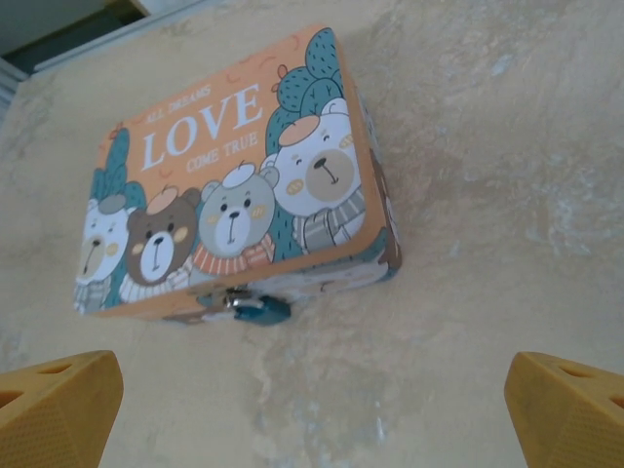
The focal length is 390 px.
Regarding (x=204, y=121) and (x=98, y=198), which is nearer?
(x=204, y=121)

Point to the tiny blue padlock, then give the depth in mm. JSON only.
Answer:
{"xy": [258, 309], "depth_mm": 213}

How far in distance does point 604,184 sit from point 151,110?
255 mm

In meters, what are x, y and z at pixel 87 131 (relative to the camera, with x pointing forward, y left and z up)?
(0.424, 0.248, 0.112)

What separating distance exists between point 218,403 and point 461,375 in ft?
0.471

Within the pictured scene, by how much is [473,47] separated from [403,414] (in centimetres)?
22.1

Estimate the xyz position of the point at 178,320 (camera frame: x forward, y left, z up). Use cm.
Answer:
(24.8, 8.5, -5.7)

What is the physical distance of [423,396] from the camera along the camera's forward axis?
0.186 m

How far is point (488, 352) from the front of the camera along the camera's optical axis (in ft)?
0.592

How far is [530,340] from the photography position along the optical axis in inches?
6.86

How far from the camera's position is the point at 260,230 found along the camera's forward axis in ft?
0.563

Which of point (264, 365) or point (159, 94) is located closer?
point (264, 365)

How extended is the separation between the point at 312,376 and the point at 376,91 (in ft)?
0.620

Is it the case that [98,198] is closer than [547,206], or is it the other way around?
[547,206]

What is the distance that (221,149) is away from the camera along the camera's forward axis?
0.662 feet

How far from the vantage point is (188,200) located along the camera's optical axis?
200 mm

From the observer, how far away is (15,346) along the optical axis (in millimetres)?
347

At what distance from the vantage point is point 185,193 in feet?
0.664
